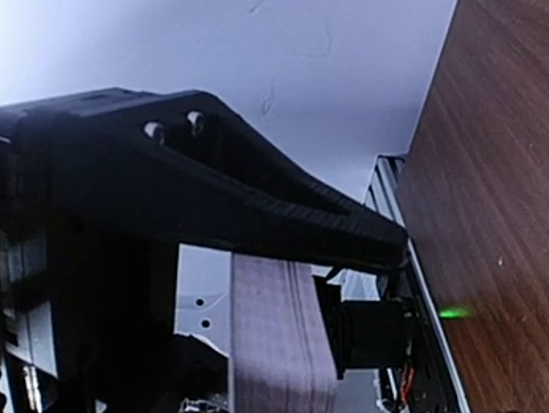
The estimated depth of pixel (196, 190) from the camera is 111 millimetres.
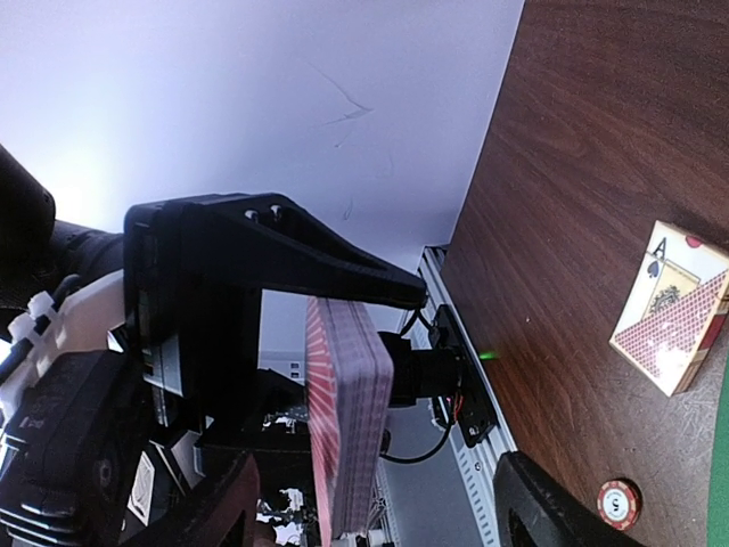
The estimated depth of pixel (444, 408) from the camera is 529 millimetres.
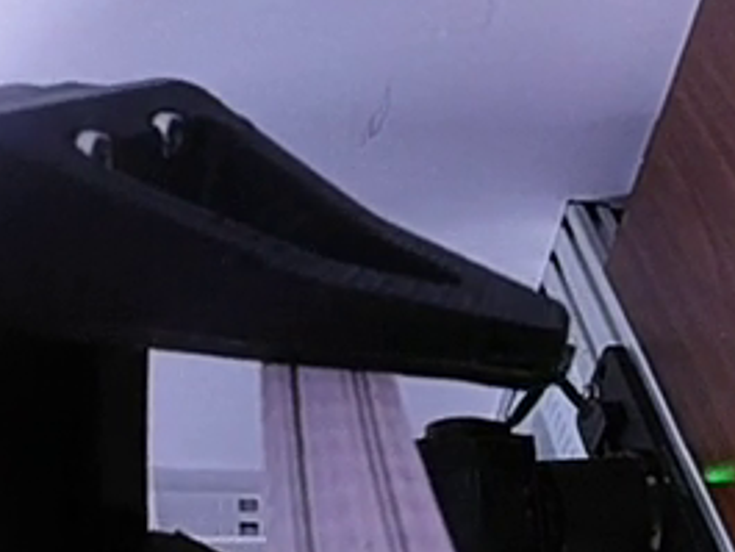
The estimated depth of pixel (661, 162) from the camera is 489 millimetres.
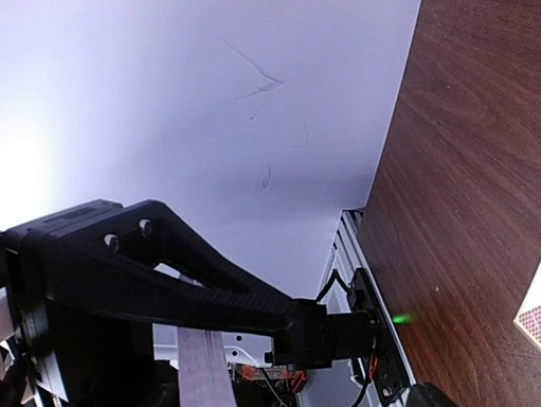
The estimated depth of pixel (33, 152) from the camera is 486 millimetres.
